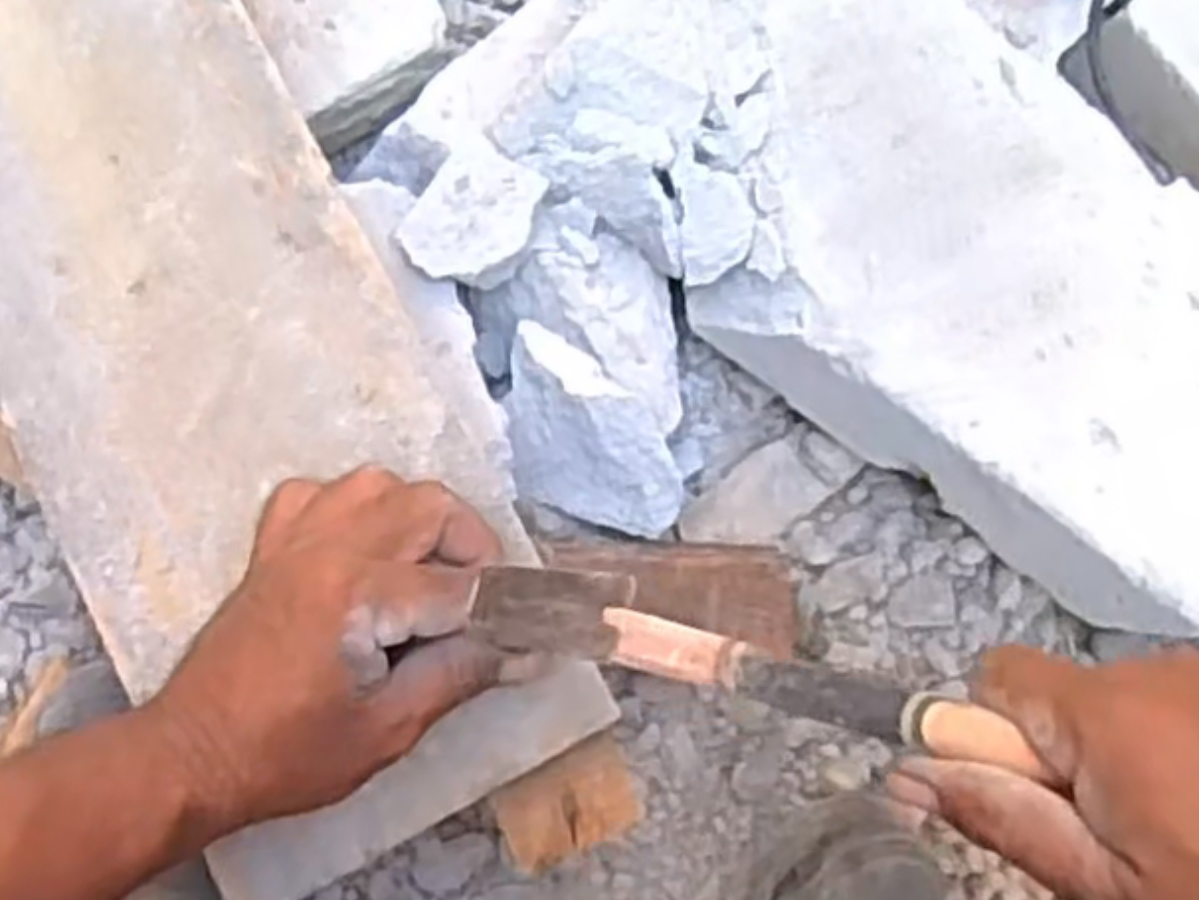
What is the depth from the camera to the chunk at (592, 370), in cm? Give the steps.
Opposite edges: (568, 201), (598, 530)
Actual size parallel to the image plane ≈ 15.8 cm
Apparent size = sqrt((598 - 568)^2 + (530 - 201)^2) = 330 px
Focal length ≈ 1310 px
Depth = focal length * actual size / apparent size = 1310 * 15.8 / 330 = 62.7 cm
